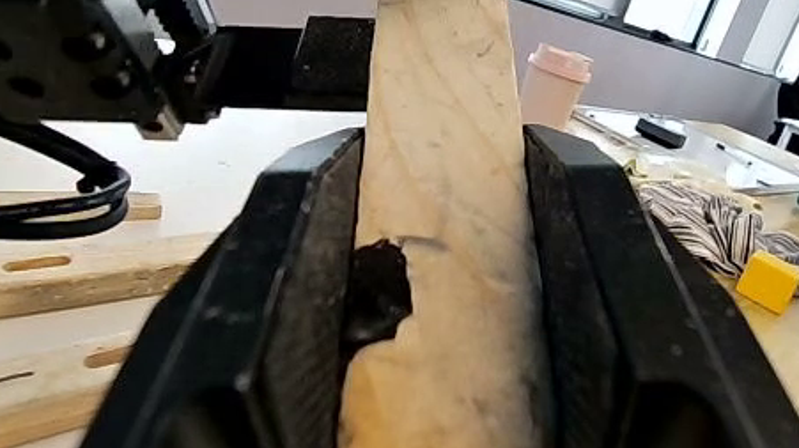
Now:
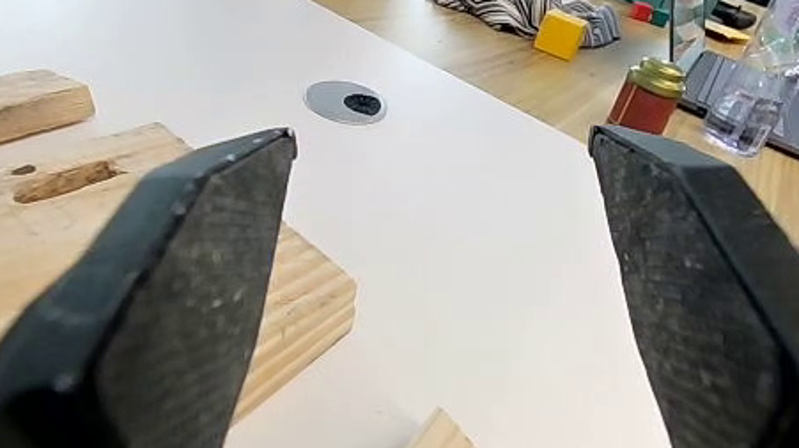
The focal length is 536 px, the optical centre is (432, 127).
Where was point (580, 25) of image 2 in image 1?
[794, 275]
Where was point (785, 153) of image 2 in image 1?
out of view
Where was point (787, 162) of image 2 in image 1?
out of view
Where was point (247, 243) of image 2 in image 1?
on the gripper
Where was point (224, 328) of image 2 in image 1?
on the gripper
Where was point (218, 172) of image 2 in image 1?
on the gripper
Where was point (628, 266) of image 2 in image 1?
on the gripper
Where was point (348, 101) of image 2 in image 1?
hidden
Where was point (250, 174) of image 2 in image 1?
on the gripper
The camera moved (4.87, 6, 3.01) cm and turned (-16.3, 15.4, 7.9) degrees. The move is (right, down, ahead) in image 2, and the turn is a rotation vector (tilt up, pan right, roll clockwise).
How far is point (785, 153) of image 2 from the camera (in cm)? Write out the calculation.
In image 1: out of view, so can't triangulate
Estimated depth ~ 57.5 cm
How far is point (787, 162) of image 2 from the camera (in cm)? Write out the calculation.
In image 1: out of view, so can't triangulate
Estimated depth ~ 55.6 cm
